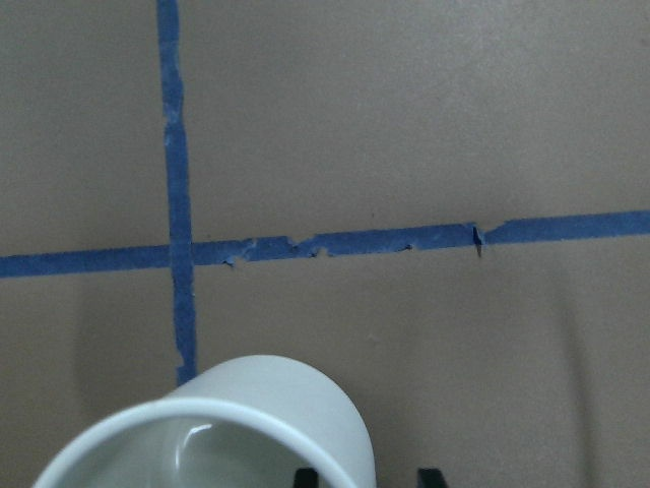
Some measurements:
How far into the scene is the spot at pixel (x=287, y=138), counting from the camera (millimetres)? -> ~200 millimetres
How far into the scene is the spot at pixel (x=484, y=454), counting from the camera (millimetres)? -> ~188 millimetres
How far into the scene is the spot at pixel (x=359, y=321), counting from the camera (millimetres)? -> ~194 millimetres
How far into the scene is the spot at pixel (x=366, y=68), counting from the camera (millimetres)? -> ~199 millimetres
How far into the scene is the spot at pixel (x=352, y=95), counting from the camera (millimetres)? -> ~199 millimetres
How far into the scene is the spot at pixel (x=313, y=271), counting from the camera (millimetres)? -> ~196 millimetres
